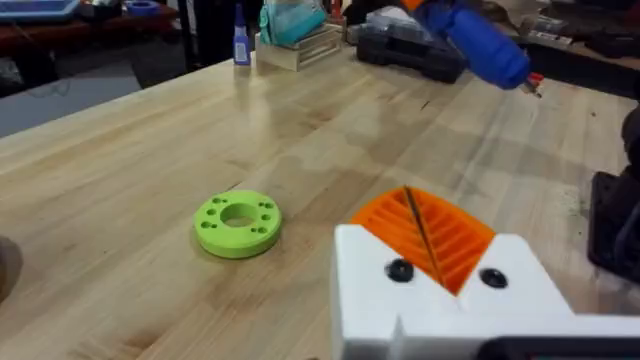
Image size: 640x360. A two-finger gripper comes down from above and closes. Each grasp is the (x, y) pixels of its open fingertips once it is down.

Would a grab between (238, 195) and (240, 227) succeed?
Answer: Yes

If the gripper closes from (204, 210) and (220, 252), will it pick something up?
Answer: No

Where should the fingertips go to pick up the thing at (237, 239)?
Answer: [[188, 231], [237, 225]]

